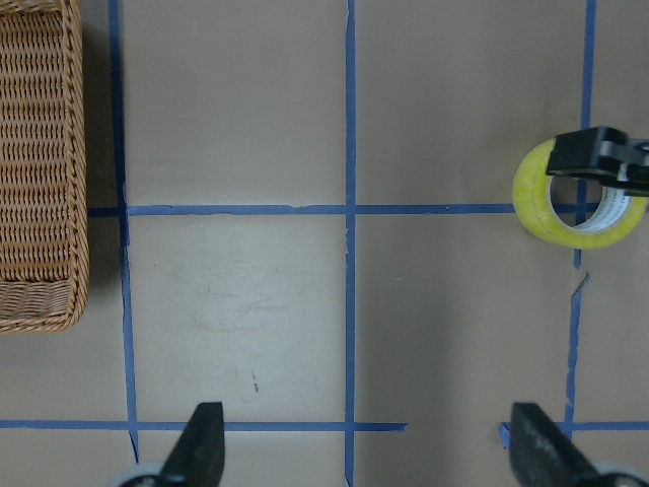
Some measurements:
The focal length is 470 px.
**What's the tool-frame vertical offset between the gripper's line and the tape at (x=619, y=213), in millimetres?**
up: 55mm

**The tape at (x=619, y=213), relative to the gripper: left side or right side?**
right

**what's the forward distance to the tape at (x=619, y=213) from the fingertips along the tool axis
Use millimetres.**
296mm

